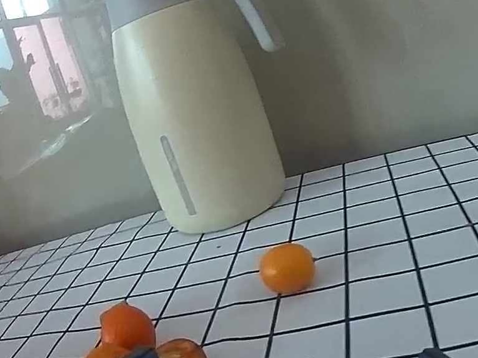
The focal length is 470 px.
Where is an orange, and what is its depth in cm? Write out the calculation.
Location: (287, 266)
Opposite edges: (259, 268), (314, 268)
Apparent span = 314 - 259 = 55 px
Physical span ≈ 3.6 cm
Distance = focal length · physical span / apparent span = 470 · 3.6 / 55 = 30.8 cm
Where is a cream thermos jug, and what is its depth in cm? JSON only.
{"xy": [186, 83], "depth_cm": 38.7}
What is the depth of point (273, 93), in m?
0.514
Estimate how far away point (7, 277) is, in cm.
52.5
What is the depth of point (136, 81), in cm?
39.2
